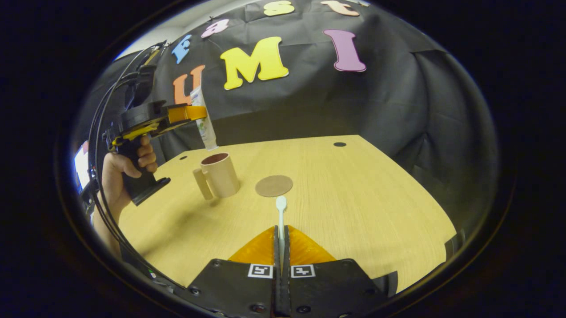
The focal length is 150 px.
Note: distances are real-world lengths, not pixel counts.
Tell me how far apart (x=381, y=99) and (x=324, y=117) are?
30.3cm

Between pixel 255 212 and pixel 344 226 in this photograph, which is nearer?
pixel 344 226

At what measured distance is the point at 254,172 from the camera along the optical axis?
404 millimetres

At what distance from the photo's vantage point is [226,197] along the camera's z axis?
293 mm

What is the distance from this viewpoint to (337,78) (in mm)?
501

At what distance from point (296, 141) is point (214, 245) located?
56.4 centimetres

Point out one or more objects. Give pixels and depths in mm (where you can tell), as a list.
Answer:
- toothbrush (281, 217)
- cup (219, 173): 272 mm
- coaster (273, 185): 321 mm
- desktop (353, 200): 227 mm

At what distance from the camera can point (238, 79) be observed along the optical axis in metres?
0.609

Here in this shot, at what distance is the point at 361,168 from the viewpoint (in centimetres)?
32.6

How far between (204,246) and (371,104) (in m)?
0.775

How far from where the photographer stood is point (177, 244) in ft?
0.502

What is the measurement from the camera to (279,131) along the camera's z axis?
68.9 centimetres

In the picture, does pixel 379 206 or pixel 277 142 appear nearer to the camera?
pixel 379 206

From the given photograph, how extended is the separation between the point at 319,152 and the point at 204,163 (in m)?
0.358

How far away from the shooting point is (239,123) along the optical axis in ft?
2.317

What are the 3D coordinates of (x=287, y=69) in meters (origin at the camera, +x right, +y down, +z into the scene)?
(0.020, -0.466, 0.540)

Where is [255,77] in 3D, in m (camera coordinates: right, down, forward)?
(-0.135, -0.453, 0.589)
